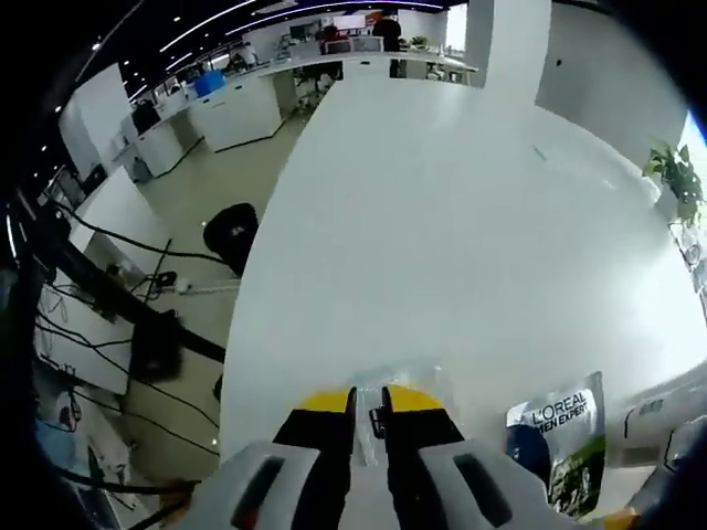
* **closest to lens, pixel (298, 93) or pixel (322, 124):** pixel (322, 124)
* **Euclidean distance pixel (322, 124) to pixel (298, 93) (millimetres):** 3040
* **measured depth of pixel (190, 337) (millimetres):** 336
* **depth to pixel (503, 438) (millimetres):** 113
* **pixel (524, 223) camera range (millimetres):** 209
* **distance camera to pixel (196, 362) (millimetres):** 846
* **lens-to-pixel (426, 119) distance (millimetres):** 351
* **dist pixel (196, 362) to pixel (503, 438) (millimetres):** 1196
